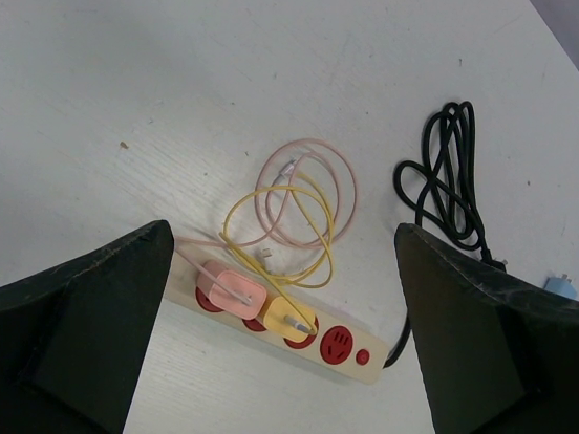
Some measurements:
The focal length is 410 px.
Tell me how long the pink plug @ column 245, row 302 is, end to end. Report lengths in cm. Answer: About 5.6 cm.
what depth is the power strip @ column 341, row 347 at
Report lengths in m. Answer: About 0.395 m.
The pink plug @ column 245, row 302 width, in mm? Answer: About 27 mm.
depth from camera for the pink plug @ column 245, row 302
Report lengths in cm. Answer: About 30.4 cm.
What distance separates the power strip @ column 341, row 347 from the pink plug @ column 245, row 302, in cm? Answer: About 14.0 cm.
